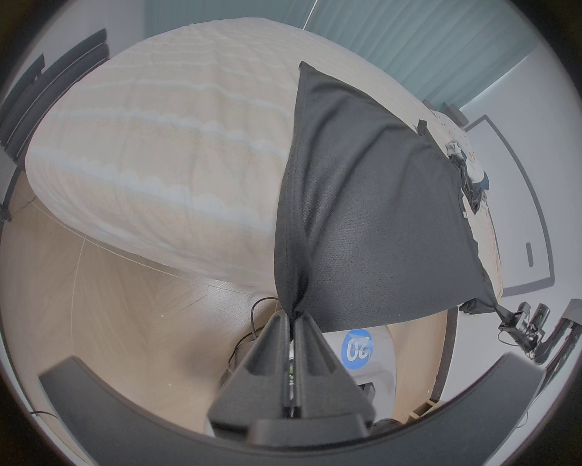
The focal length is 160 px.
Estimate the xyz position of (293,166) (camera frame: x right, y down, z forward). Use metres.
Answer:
(0.003, -0.059, 0.134)

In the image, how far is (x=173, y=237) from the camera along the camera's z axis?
129mm

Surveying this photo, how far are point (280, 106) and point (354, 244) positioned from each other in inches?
7.60

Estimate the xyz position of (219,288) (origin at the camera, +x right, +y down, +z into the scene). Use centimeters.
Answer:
(-22.8, 18.0, 46.4)

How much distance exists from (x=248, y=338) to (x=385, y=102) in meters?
0.863

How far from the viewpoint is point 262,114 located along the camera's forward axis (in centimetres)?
15.8

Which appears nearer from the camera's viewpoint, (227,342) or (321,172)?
(321,172)

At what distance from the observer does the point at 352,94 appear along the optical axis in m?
0.234

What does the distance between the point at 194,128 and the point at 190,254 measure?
0.132 m

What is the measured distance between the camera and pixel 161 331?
1.217ft

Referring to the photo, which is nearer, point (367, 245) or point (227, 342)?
point (367, 245)

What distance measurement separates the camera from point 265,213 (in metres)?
0.127

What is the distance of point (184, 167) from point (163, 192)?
2.7 cm

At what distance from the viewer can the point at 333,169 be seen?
0.496ft

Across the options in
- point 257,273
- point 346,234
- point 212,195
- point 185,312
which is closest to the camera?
point 212,195

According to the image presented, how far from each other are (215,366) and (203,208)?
58.0cm

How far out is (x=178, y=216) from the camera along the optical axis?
113mm

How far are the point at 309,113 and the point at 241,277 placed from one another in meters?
0.232

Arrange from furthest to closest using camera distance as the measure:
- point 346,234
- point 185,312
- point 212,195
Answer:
point 185,312
point 346,234
point 212,195

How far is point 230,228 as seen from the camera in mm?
122

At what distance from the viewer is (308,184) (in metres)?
0.140

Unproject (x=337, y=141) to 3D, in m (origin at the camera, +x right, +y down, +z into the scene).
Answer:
(0.055, -0.107, 0.165)
